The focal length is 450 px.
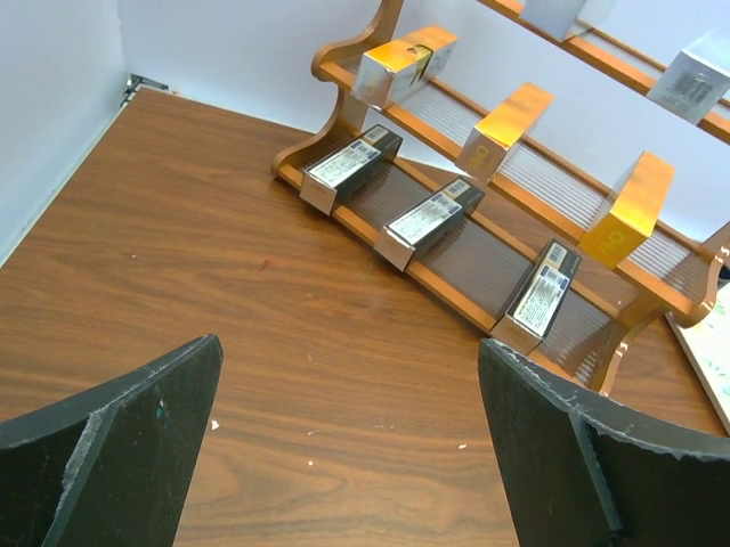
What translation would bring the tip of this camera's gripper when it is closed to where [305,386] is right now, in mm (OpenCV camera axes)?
(-56, 80, 275)

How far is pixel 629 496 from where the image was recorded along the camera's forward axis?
6.4cm

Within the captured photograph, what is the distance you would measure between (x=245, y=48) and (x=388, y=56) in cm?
29.2

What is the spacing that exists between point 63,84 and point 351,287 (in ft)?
1.343

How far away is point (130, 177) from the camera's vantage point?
52.8cm

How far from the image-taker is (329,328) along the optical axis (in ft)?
1.555

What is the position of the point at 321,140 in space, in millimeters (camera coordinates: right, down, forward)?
(-71, -190, 616)

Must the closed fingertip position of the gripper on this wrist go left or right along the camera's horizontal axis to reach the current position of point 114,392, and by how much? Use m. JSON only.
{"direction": "left", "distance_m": 0.048}

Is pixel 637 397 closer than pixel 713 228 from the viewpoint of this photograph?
Yes

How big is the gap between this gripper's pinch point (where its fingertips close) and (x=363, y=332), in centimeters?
33.9

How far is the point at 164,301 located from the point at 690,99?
485 mm

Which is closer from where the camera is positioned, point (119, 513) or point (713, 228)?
point (119, 513)

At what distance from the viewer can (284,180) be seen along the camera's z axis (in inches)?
23.84

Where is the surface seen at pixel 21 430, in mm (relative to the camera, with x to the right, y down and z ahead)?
(-60, 26, 75)

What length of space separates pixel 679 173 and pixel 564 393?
2.954 feet

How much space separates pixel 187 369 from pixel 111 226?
1.407ft

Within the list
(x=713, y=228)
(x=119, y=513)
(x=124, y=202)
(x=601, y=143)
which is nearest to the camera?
(x=119, y=513)

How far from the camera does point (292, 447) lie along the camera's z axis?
383 millimetres

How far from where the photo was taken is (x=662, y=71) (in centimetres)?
42.9

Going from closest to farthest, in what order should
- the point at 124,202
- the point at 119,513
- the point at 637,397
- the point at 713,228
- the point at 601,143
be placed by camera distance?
1. the point at 119,513
2. the point at 124,202
3. the point at 637,397
4. the point at 601,143
5. the point at 713,228

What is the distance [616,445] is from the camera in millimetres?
68

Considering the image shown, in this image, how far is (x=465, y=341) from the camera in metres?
0.520

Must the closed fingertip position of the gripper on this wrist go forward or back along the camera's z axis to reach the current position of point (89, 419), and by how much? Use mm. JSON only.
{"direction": "back", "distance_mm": 67}

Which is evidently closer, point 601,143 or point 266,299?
point 266,299

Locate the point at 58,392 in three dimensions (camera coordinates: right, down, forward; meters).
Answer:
(-0.254, 0.093, 0.356)

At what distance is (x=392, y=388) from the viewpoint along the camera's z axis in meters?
0.451

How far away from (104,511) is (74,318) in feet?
1.255
